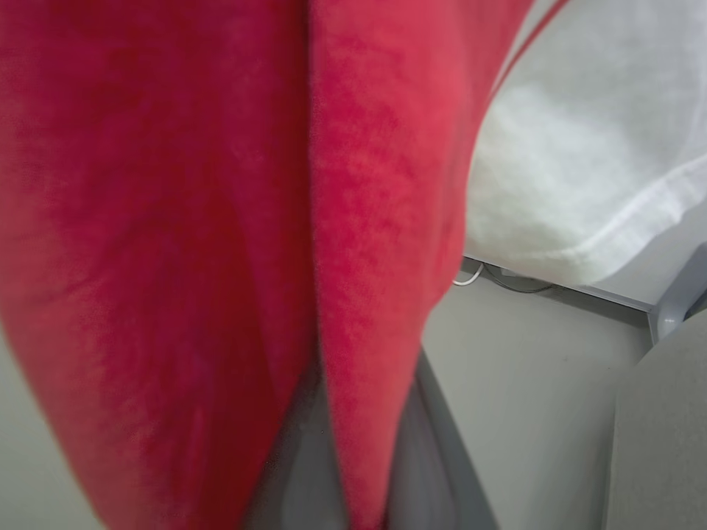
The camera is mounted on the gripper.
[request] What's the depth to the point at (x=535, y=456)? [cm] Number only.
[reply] 49.3
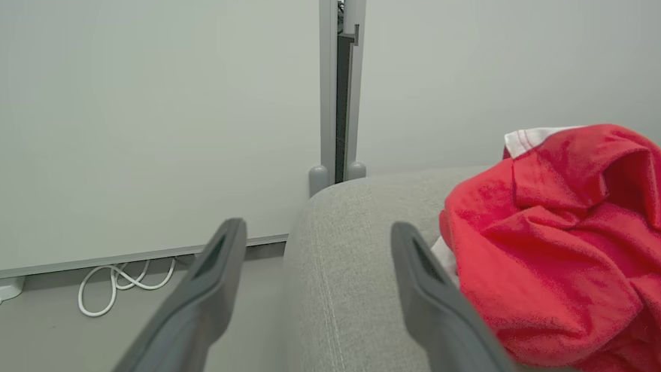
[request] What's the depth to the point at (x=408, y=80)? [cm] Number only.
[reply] 70.0
